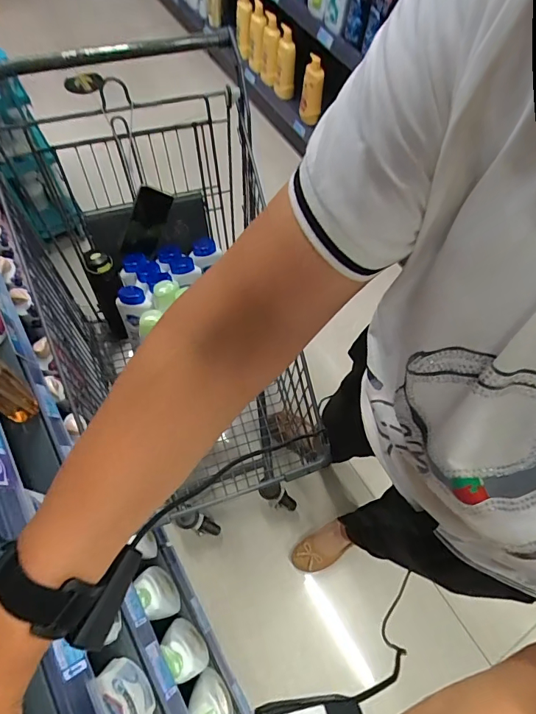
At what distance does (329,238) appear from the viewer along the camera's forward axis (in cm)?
23.0

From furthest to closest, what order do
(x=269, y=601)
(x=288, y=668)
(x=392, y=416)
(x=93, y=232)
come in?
1. (x=269, y=601)
2. (x=288, y=668)
3. (x=93, y=232)
4. (x=392, y=416)

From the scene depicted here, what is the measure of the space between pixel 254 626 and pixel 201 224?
100.9 centimetres

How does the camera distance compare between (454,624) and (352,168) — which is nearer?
(352,168)

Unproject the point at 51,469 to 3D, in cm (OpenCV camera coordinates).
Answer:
(-41.9, 21.9, 82.6)

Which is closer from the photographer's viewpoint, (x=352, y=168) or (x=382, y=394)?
(x=352, y=168)

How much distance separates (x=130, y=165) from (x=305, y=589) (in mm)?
1121

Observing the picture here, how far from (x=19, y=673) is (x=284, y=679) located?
3.180 feet

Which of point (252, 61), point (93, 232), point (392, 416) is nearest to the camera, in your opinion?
point (392, 416)

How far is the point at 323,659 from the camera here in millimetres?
1043

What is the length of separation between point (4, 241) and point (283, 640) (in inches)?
51.49

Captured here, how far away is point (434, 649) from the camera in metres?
1.057

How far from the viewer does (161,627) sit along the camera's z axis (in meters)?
0.872

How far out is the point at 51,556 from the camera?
0.255 m

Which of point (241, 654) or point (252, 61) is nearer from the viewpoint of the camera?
point (241, 654)

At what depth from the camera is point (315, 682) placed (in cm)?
100.1

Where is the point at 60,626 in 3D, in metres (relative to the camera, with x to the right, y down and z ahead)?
(-0.127, 0.165, 0.261)

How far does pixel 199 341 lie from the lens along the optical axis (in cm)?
27.1

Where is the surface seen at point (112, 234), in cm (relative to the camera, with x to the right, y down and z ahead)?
(-35.2, -27.7, 96.6)

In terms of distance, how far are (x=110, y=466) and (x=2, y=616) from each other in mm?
100

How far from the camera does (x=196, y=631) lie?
95.3cm

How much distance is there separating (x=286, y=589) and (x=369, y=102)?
1204 millimetres

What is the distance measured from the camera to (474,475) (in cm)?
28.4
